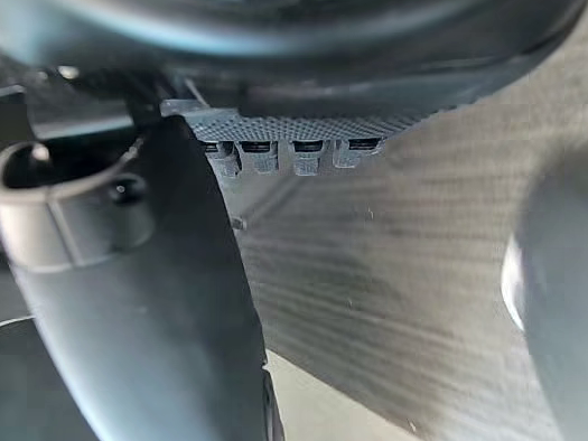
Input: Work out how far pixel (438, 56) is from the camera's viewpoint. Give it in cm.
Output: 4.8 centimeters.
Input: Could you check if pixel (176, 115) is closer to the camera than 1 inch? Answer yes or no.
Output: No.
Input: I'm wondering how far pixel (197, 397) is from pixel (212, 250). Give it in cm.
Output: 2.3 centimeters.
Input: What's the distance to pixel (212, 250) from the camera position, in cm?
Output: 5.2 centimeters.
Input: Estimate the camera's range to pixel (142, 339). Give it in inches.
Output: 1.8 inches.
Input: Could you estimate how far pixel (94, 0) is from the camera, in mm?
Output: 41 millimeters.
